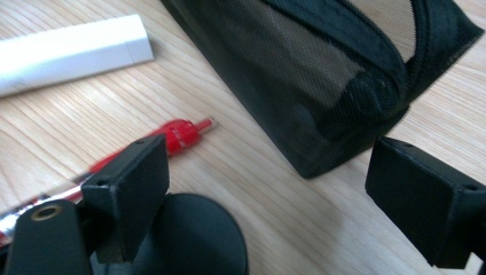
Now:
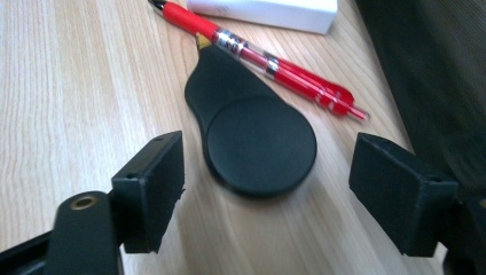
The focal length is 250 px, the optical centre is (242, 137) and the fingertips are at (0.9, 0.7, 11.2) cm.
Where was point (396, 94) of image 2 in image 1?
[237, 92]
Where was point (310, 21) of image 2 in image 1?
[128, 53]
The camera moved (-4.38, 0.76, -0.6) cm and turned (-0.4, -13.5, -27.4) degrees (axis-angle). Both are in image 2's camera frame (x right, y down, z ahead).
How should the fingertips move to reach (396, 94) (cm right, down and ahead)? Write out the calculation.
Match in image 1: (237, 92)
Lens distortion: small
With the camera's turn undone = (237, 92) rotated by (0.4, 13.5, 27.4) degrees = (317, 106)
Parallax in x = 317 - 396 = -79 px
Pixels from centre = 317 - 242 = 75 px
Depth = (focal length · move right - pixels from centre · move ahead) / parallax = (250 · (-4.38) - 75 · (-0.6)) / (-79) = (-1095 - (-45)) / (-79) = -1050 / (-79) = 13.3 cm
Right of the camera = (x - centre x) · depth / focal length = (396 - 242) · 13.3 / 250 = 8.2 cm
Down from the camera = (y - centre y) · depth / focal length = (94 - 137) · 13.3 / 250 = -2.3 cm
From the fingertips = (right, down, depth) - fingertips = (8.2, -2.3, 13.3) - (0.9, 0.7, 11.2) = (7.3, -3.0, 2.1) cm
If I closed now, would that point be between the fingertips? no
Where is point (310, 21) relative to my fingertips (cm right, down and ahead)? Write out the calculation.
Match in image 1: (128, 53)
Lens distortion: small
With the camera's turn undone = (128, 53) rotated by (0.4, 13.5, 27.4) degrees = (239, 28)
Parallax in x = 239 - 310 = -71 px
Pixels from centre = 239 - 242 = -3 px
Depth = (focal length · move right - pixels from centre · move ahead) / parallax = (250 · (-4.38) - (-3) · (-0.6)) / (-71) = (-1095 - 1.8) / (-71) = -1096.8 / (-71) = 15.4 cm
Right of the camera = (x - centre x) · depth / focal length = (310 - 242) · 15.4 / 250 = 4.2 cm
Down from the camera = (y - centre y) · depth / focal length = (21 - 137) · 15.4 / 250 = -7.1 cm
From the fingertips = (right, down, depth) - fingertips = (4.2, -7.1, 15.4) - (0.9, 0.7, 11.2) = (3.3, -7.8, 4.2) cm
If I closed now, would that point be between the fingertips? no
